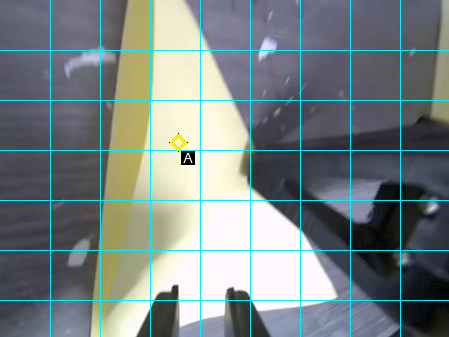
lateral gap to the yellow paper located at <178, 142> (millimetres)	6 to the left
